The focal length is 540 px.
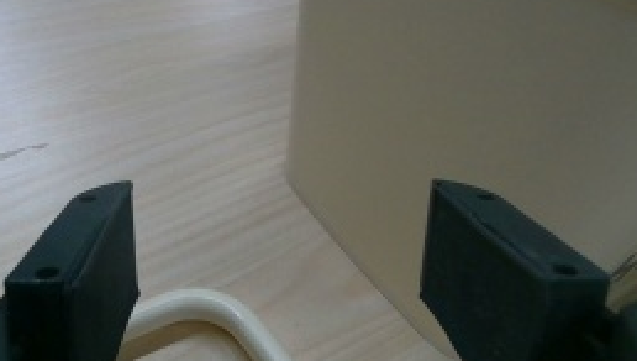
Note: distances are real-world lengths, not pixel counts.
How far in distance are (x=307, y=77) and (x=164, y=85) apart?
0.425 feet

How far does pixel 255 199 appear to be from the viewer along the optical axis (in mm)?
259

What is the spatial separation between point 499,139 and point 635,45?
42 mm

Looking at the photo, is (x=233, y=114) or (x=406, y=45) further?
(x=233, y=114)

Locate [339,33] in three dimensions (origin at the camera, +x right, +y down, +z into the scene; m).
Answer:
(0.007, -0.054, 0.200)

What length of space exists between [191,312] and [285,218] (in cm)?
7.3

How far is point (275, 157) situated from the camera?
0.932 ft

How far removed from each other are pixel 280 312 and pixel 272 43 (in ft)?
0.729

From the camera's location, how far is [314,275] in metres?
0.230

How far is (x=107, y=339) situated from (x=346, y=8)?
14.8 cm

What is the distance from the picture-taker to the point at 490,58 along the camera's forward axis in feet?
0.499

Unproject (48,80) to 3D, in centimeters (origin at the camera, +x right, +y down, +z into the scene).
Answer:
(-16.4, -6.1, 30.4)

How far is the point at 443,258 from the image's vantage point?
0.322 feet

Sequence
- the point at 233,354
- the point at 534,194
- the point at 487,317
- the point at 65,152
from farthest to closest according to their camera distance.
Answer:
the point at 65,152 → the point at 233,354 → the point at 534,194 → the point at 487,317

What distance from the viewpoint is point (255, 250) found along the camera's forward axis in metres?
0.235

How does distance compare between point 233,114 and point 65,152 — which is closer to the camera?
point 65,152

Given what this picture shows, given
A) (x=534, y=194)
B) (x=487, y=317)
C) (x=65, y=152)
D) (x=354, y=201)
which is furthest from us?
(x=65, y=152)

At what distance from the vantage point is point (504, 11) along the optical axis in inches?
5.61

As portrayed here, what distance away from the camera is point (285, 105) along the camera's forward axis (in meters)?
0.322

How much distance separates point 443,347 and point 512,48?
11.8 cm

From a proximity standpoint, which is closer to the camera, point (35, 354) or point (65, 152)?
point (35, 354)

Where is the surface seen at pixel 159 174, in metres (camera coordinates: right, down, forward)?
(-0.080, -0.003, 0.260)

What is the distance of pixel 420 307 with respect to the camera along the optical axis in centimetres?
21.3
